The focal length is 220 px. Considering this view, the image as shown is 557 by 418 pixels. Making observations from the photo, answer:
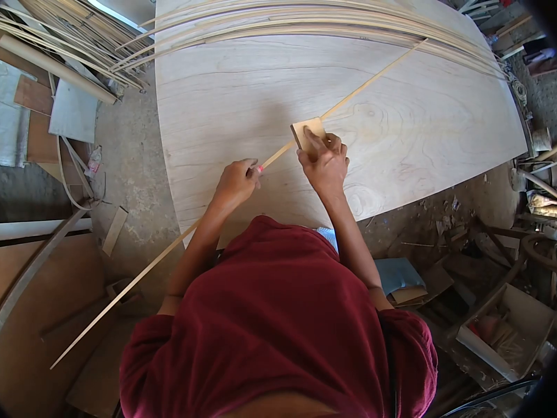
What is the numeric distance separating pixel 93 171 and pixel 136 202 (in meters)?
0.473

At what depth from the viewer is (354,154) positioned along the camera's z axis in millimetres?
574

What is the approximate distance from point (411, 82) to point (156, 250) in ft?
5.414

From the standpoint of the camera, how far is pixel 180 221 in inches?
20.10

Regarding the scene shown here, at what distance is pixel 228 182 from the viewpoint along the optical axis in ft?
1.101

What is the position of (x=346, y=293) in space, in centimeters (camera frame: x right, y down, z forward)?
(8.1, 9.8, 22.8)

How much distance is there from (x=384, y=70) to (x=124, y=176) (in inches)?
61.80

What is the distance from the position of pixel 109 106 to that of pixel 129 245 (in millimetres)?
1071

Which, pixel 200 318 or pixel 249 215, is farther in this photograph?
pixel 249 215

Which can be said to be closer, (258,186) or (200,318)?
(200,318)

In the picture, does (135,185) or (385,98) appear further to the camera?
(135,185)

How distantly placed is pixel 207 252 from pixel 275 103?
0.424 m

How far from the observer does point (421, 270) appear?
128.4 cm

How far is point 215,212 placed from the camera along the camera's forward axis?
12.65 inches

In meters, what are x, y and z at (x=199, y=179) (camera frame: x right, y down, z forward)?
(-0.199, -0.076, 0.513)

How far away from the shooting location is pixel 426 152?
1.980ft

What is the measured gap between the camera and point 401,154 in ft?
1.931

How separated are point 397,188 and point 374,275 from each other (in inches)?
13.47

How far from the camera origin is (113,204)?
116.0 cm

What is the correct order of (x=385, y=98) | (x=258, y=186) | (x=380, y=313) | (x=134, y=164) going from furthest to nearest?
1. (x=134, y=164)
2. (x=385, y=98)
3. (x=258, y=186)
4. (x=380, y=313)

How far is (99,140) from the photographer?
111.5 cm

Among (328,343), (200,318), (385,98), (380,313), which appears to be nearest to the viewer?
(328,343)

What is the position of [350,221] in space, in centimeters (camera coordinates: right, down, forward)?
(12.8, 2.2, 36.8)
